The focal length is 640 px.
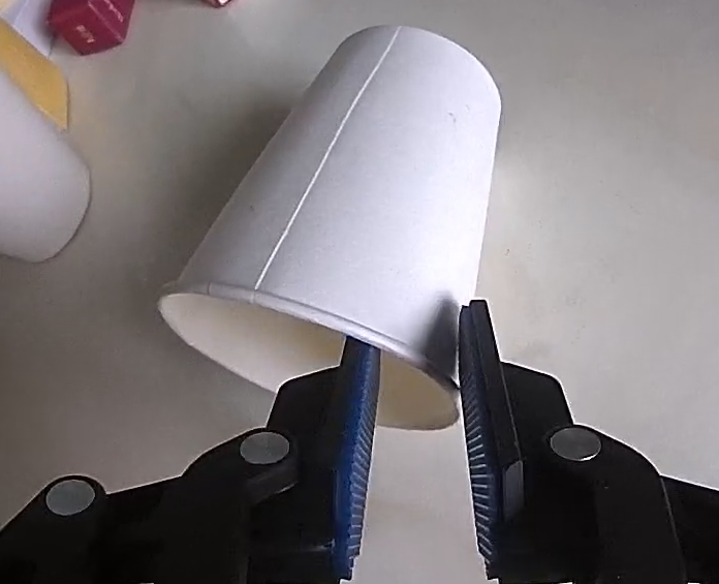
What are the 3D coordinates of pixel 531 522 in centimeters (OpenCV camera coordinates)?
(2.2, 3.1, 7.7)

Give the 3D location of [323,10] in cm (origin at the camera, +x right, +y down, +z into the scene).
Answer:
(-1.6, -11.1, 23.6)

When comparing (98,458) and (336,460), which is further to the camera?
(98,458)

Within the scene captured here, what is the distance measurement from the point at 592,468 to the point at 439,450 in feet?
0.349

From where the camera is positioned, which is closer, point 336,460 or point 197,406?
point 336,460

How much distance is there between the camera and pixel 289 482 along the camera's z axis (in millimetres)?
82

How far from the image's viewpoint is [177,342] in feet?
0.710

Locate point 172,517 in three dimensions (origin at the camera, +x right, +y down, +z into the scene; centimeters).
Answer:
(-2.3, 2.8, 7.2)

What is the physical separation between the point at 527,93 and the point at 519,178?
0.032 metres

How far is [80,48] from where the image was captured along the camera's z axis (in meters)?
0.270

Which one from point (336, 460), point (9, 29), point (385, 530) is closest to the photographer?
point (336, 460)

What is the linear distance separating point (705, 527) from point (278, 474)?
0.182 feet

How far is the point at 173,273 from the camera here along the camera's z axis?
224 mm

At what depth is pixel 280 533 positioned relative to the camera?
0.250 feet

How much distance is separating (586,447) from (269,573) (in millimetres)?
44

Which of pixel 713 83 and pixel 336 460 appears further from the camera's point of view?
pixel 713 83

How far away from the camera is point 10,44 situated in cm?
23.7

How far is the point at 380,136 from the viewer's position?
142 mm

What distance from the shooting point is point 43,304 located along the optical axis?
239 millimetres

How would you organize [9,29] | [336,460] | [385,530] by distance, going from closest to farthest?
[336,460], [385,530], [9,29]

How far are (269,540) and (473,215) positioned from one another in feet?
0.312

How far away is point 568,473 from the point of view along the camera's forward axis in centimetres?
7.7

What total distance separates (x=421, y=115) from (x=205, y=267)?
6.3 centimetres
